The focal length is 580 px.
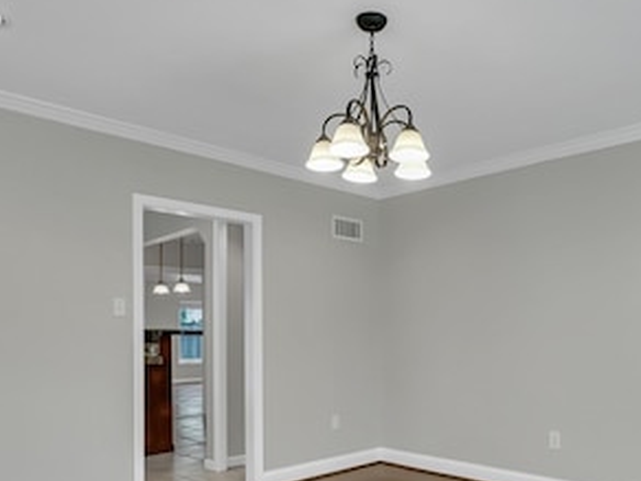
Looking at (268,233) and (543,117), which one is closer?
(543,117)

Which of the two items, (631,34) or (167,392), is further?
(167,392)

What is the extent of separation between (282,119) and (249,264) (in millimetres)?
1323

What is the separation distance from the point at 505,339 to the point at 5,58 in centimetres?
376

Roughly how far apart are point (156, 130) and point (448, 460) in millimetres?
3537

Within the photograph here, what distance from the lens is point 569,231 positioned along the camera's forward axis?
14.0 ft

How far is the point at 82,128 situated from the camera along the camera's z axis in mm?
4137

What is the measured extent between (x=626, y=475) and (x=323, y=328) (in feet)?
8.99

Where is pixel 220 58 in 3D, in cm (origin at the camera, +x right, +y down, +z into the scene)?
(-48, -90, 324)

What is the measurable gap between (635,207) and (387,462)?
319 cm

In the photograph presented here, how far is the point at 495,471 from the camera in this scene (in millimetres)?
4462

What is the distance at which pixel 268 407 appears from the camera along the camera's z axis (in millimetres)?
4716

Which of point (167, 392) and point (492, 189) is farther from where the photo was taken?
point (167, 392)

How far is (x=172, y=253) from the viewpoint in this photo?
471 inches

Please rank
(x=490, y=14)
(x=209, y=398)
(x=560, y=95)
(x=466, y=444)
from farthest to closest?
(x=209, y=398)
(x=466, y=444)
(x=560, y=95)
(x=490, y=14)

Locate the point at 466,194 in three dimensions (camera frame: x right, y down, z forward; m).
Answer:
(1.30, -0.38, 5.06)

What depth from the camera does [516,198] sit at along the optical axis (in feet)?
15.3

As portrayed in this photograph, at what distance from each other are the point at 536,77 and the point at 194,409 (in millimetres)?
8824

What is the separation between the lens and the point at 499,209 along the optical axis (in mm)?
4782

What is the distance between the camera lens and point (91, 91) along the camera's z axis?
3744 mm

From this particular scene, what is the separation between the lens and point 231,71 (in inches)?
133

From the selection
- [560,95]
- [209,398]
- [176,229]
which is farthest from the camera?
[176,229]

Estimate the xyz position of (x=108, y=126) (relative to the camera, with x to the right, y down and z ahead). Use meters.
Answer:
(-1.37, -0.72, 4.22)
